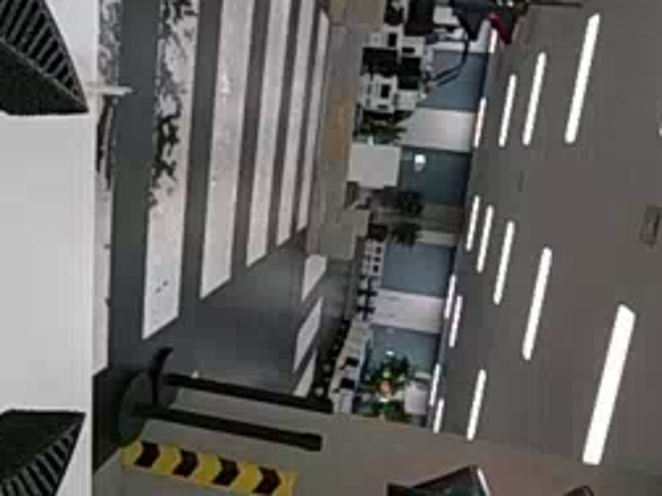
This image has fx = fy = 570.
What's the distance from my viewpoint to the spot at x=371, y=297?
Roughly 477.5 in.

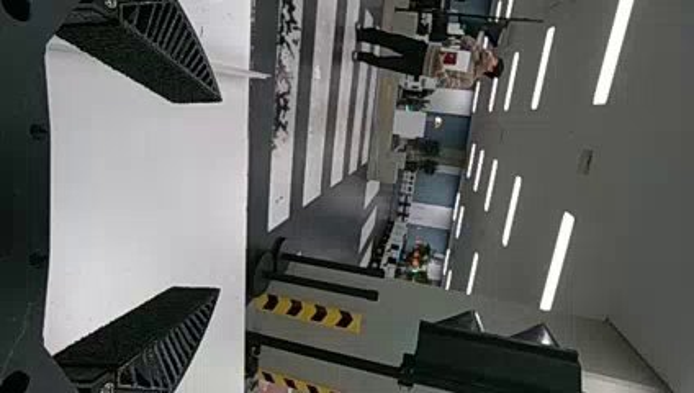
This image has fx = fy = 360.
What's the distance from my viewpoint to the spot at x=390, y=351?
Roughly 97.6 in.

